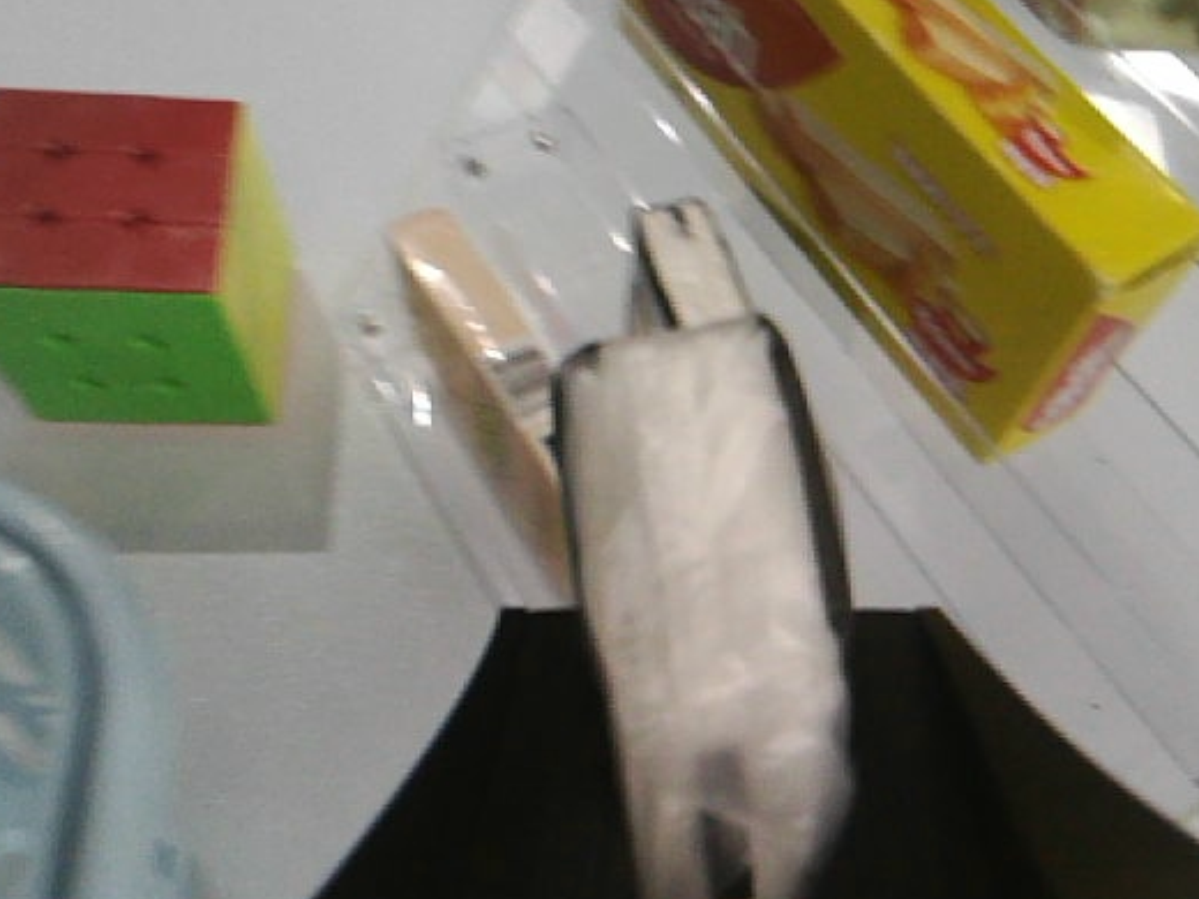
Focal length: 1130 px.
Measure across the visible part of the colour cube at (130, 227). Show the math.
Physical span ~ 12.3 cm
Endpoints: (128, 421), (133, 96)
Apparent span = sqrt((133 - 128)**2 + (421 - 96)**2) = 325 px
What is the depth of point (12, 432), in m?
0.44
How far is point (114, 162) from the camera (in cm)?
40.1
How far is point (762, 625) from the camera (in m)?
0.10
